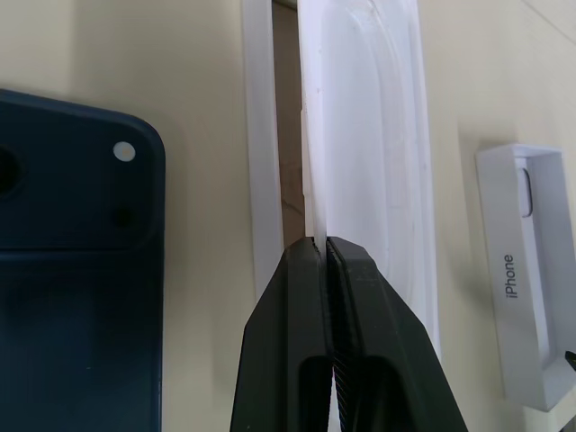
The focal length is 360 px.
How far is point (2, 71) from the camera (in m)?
0.10
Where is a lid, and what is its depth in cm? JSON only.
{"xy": [527, 298], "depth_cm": 24.0}
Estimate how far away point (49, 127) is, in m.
0.10
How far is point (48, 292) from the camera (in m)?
0.10
